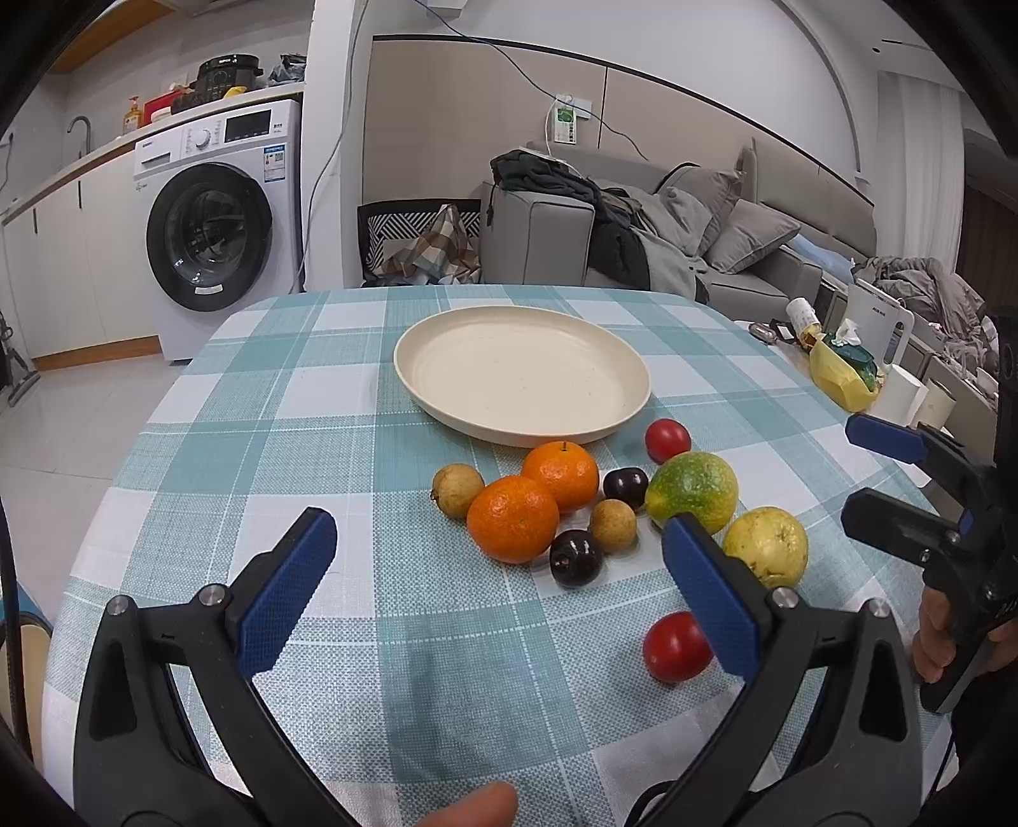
1. If things can only be pushed rightward in the camera's view, which of the orange near column 514, row 518 or the small red tomato near column 676, row 650 should be pushed to widen the gap between them? Format: JSON
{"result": "the small red tomato"}
2. Would the green fruit near column 698, row 483 need a longer hook than the small red tomato near column 676, row 650 to pull it in to the camera? Format: JSON
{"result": "yes"}
3. Which way would a fan aimed from the small red tomato near column 676, row 650 at the orange near column 514, row 518 push the air, left or right as seen by the camera? Format: JSON
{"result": "left"}
4. If the arm reached for the image centre instead of the green fruit near column 698, row 483, which way would it need to shift to reach the green fruit near column 698, row 483, left or right? Format: JSON
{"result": "right"}
5. With sorted(objs, key=lambda o: -o.x), would the green fruit near column 698, row 483 appear before or after a detection at the image's centre column? Format: JSON
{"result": "before"}
